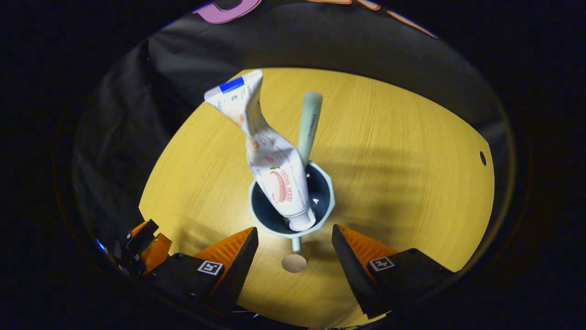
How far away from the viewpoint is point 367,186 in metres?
0.237

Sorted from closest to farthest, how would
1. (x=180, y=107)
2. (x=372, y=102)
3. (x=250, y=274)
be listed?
(x=250, y=274)
(x=372, y=102)
(x=180, y=107)

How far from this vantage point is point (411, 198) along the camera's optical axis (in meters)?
0.208

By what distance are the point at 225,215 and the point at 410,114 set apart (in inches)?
21.30

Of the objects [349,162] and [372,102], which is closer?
[349,162]

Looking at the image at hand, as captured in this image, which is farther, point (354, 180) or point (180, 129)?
point (180, 129)

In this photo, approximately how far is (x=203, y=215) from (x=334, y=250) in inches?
11.05

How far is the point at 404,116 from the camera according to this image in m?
0.282

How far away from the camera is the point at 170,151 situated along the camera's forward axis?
0.373 m

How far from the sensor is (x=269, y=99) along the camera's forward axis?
38.0 cm

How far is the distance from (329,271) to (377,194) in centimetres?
17.6

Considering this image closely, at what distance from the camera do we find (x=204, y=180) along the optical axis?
1.009 ft

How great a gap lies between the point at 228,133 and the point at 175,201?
0.867ft

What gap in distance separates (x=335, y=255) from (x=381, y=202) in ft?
0.428

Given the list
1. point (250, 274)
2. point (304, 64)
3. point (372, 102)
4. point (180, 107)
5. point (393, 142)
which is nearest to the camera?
point (250, 274)

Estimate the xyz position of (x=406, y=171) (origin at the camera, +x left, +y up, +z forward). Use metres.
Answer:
(-0.229, -0.005, 0.230)

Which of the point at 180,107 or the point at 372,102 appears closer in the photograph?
the point at 372,102

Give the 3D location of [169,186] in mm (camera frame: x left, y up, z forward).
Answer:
(375, -60, 326)

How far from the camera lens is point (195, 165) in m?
0.333

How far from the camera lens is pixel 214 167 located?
0.316m

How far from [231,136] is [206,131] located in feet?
0.392

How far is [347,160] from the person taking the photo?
10.39 inches

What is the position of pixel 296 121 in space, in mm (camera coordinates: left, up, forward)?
(-9, 124, 323)
